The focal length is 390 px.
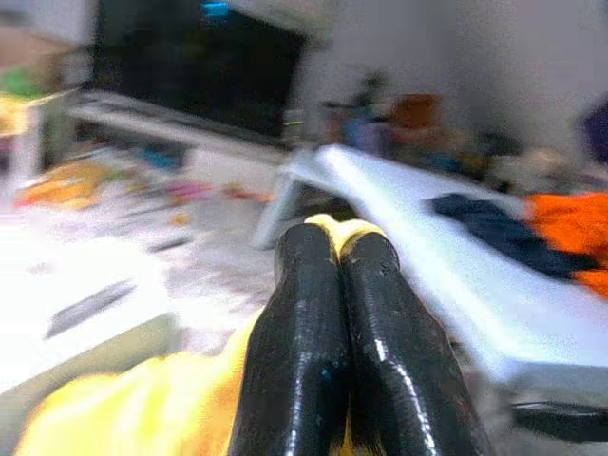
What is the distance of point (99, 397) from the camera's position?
327 mm

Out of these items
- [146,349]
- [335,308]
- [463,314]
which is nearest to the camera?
[335,308]

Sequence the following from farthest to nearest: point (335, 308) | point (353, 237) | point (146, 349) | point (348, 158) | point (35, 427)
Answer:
point (348, 158) > point (146, 349) > point (35, 427) > point (353, 237) > point (335, 308)

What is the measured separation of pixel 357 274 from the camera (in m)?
0.072

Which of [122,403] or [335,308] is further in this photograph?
[122,403]

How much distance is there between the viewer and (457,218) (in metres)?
0.838

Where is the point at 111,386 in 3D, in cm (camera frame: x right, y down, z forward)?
(-17.3, 14.0, 34.1)

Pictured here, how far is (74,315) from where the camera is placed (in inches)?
43.51

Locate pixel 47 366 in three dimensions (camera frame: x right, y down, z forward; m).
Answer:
(-0.209, 0.111, 0.310)

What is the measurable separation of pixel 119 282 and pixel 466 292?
1135mm

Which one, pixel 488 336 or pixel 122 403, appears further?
pixel 488 336

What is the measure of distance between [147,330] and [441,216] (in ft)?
2.180

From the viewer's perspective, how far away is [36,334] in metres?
1.011

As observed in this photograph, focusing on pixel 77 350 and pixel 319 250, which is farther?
pixel 77 350

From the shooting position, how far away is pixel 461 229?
82.3 cm

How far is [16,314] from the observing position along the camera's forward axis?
1.039 metres

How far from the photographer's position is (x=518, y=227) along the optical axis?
0.773 metres

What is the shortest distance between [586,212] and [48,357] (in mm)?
926

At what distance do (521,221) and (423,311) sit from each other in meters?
0.839

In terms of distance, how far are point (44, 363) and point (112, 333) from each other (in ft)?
0.196

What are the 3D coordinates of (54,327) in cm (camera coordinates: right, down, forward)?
(-69.1, 27.1, 105.1)

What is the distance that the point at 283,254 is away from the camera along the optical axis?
8.2 cm

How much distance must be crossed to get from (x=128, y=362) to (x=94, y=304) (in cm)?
91.3
